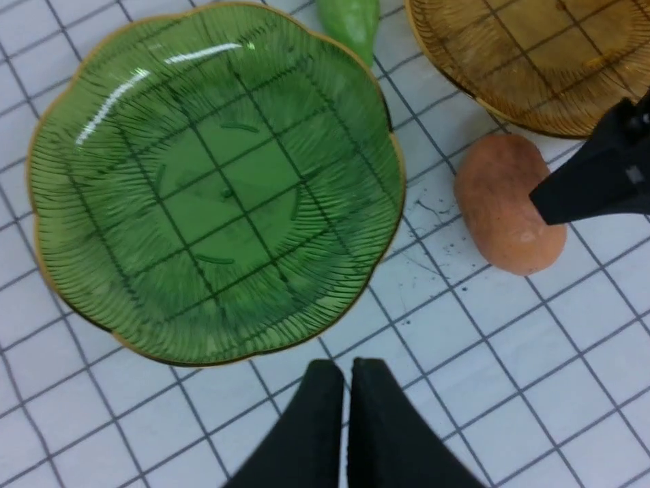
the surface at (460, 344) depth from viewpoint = 0.409 m.
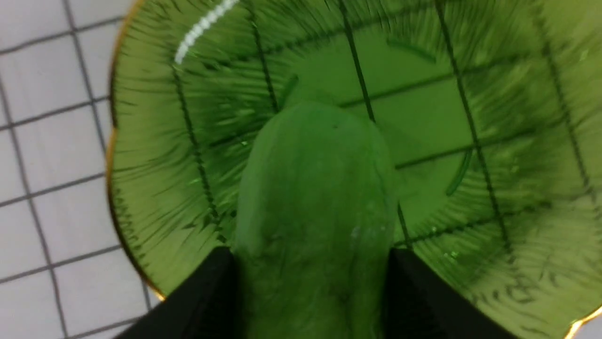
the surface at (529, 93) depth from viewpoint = 0.216 m.
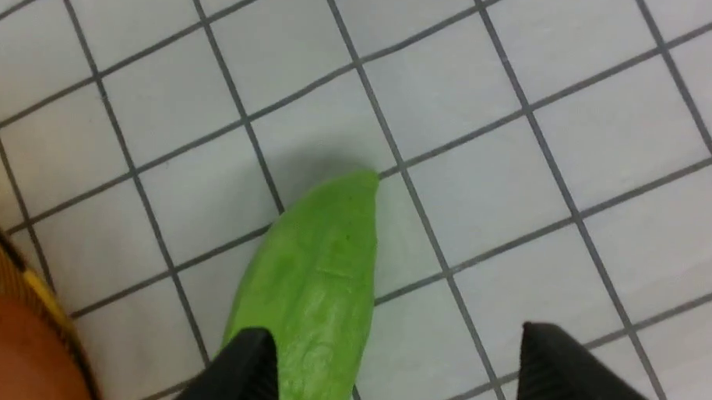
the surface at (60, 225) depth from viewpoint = 0.274 m.
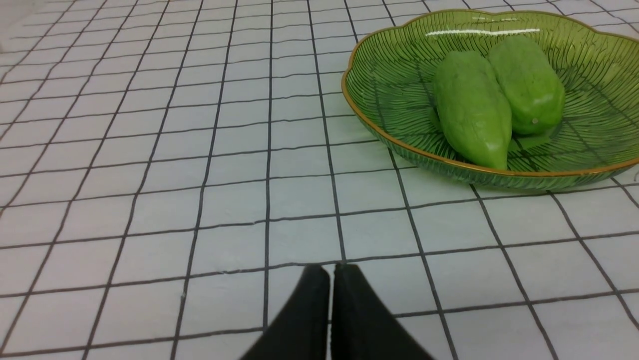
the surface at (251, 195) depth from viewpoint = 0.322 m.
